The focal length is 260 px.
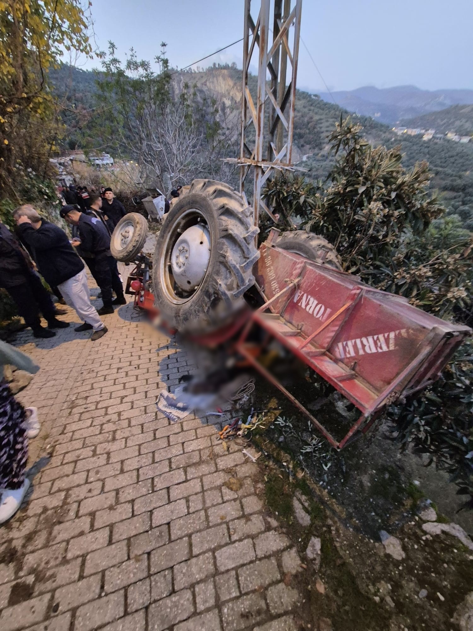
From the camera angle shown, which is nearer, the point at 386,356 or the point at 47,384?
the point at 386,356

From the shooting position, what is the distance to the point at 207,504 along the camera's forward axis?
2430mm

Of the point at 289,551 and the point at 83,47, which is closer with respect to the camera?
the point at 289,551

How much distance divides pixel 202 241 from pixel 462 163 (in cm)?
1193

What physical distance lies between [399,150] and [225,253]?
4.01 metres

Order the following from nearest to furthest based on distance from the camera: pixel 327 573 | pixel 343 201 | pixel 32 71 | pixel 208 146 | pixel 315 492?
pixel 327 573 < pixel 315 492 < pixel 343 201 < pixel 32 71 < pixel 208 146

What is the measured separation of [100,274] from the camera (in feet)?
16.4

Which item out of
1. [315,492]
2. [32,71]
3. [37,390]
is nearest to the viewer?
[315,492]

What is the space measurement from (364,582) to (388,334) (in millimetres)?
1902

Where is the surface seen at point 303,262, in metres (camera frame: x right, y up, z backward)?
(0.74, 0.58, -2.92)

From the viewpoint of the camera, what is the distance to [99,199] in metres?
5.62

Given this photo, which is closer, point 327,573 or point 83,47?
point 327,573

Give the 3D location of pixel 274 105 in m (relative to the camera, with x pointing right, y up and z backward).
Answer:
(0.67, 3.73, -4.69)

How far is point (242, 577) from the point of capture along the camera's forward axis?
6.63 feet

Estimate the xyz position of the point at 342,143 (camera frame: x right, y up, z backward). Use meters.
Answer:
(1.81, 2.93, -4.50)

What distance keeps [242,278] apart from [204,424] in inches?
74.1

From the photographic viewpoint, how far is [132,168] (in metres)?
15.7

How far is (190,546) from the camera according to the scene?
2172 mm

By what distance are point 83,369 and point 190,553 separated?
9.61ft

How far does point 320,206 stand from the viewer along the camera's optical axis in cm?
486

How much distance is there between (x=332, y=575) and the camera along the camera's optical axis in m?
2.04

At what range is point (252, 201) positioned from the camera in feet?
17.0

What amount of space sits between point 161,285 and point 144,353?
2018 mm
